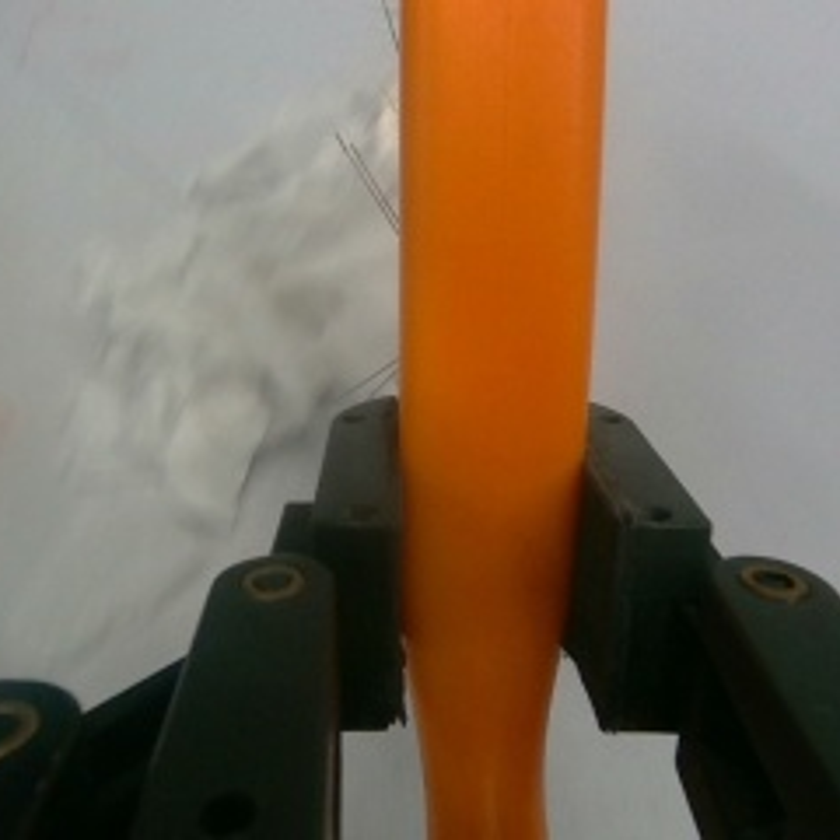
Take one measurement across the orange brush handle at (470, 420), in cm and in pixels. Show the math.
Actual size ≈ 2.0 cm
Opposite edges: (404, 420), (582, 420)
Size in the image = 582 - 404 = 178 px
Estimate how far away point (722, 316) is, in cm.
22.2
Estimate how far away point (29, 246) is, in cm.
25.1
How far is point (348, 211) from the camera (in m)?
0.24
